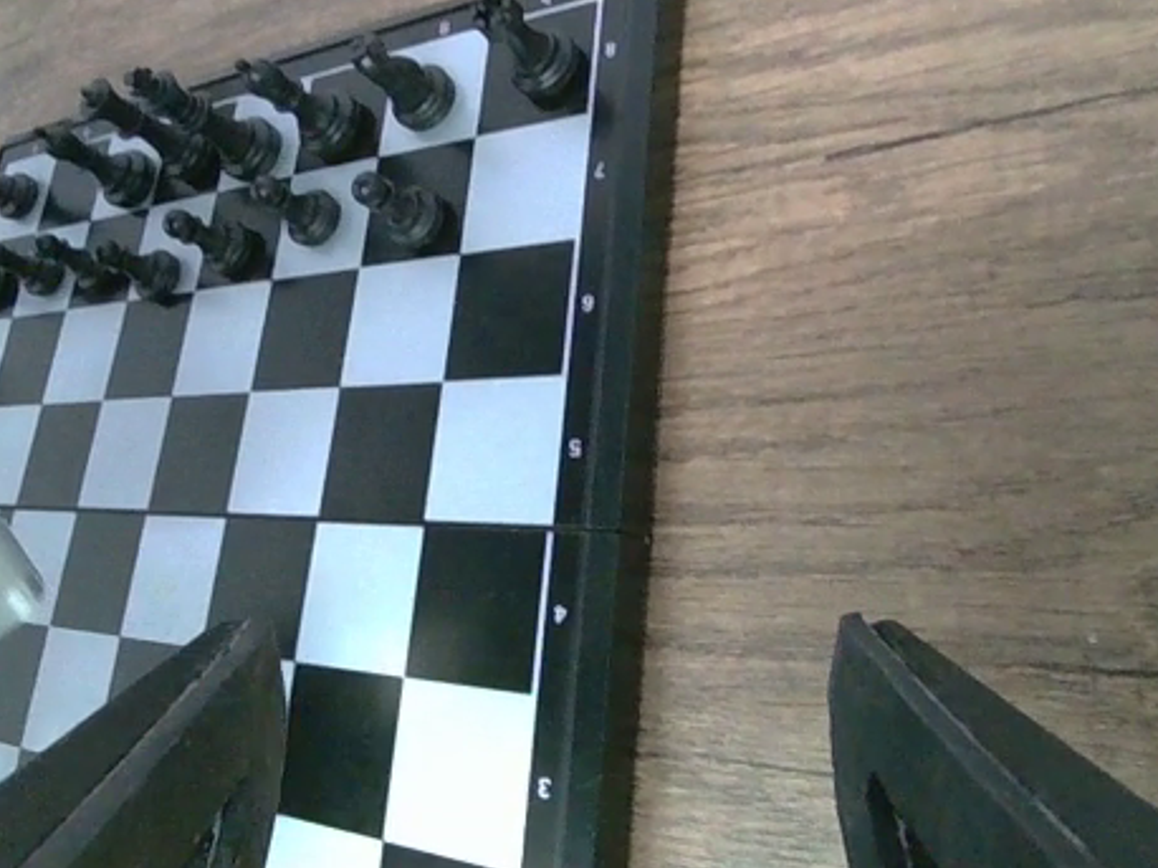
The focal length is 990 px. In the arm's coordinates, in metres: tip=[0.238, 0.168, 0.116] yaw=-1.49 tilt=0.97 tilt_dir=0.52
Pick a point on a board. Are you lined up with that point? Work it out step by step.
Board: pixel (367, 454)
Where the gripper would land, going straight down: (855, 715)
Gap right in the picture ≈ -0.102 m
Gap up in the picture ≈ 0.058 m
Picture right, in the arm's axes = (cos(yaw), sin(yaw)) = (cos(-1.49), sin(-1.49)) = (0.081, -0.997)
Picture up, in the arm's axes = (-sin(yaw), cos(yaw)) = (0.997, 0.081)
Move = gap right × picture right + gap up × picture up = -0.102 × (0.081, -0.997) + 0.058 × (0.997, 0.081) = (0.050, 0.106) m
New position = tip + move = (0.238, 0.168) + (0.050, 0.106) = (0.288, 0.274) m
Length of the move = √(0.050² + 0.106²) = 0.117 m
Lined up (within 0.02 m)? 0.117 ≥ 0.02, so no
